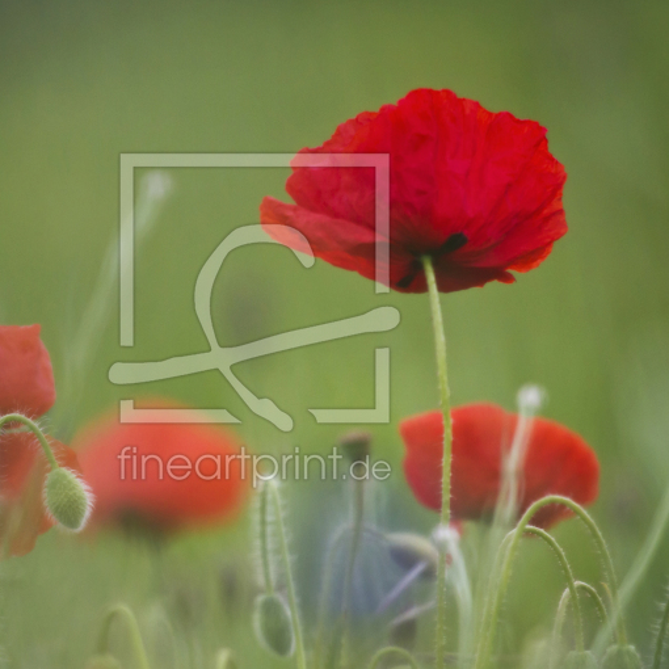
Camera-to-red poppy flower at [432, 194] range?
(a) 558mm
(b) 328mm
b
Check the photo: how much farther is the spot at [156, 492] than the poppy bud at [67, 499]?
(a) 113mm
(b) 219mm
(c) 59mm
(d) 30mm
a
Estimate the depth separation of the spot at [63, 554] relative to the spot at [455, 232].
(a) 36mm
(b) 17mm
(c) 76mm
c
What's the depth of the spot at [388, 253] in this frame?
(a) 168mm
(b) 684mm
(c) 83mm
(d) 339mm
d
